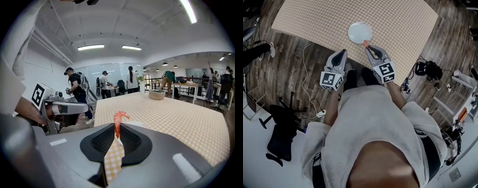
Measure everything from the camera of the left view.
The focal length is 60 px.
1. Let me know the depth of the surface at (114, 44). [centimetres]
281.6 centimetres from the camera.
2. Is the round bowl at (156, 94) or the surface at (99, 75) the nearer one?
Going with the round bowl at (156, 94).
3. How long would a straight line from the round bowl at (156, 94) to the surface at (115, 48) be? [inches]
The distance is about 167.3 inches.
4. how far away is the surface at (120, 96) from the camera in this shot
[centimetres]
It's 90.7 centimetres away.
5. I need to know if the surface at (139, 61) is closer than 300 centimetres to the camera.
No
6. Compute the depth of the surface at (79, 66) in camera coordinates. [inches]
Its depth is about 110.0 inches.
